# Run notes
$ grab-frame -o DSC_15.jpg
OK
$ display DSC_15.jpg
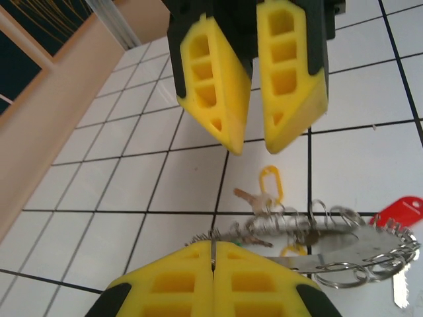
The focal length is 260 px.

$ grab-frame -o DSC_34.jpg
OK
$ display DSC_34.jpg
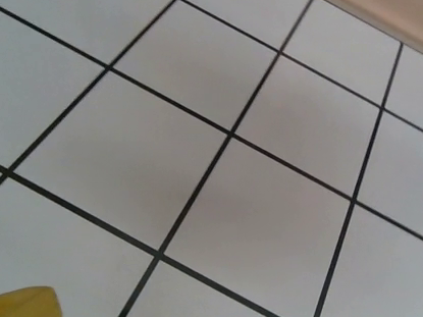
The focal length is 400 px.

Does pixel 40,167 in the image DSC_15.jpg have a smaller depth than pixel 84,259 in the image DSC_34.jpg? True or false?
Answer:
false
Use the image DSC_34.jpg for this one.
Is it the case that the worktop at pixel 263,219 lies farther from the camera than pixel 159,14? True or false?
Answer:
false
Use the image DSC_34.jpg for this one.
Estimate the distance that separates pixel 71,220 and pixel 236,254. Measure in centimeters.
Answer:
about 9.8 centimetres
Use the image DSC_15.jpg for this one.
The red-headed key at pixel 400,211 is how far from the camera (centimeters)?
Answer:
about 21.2 centimetres
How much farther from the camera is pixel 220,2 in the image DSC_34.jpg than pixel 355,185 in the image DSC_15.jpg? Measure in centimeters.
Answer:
11.5 centimetres
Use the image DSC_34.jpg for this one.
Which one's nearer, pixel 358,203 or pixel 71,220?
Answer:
pixel 71,220
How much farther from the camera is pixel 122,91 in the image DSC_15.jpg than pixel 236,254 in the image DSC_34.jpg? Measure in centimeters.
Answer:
34.8 centimetres
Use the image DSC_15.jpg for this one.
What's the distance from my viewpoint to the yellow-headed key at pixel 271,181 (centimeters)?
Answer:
about 28.5 centimetres
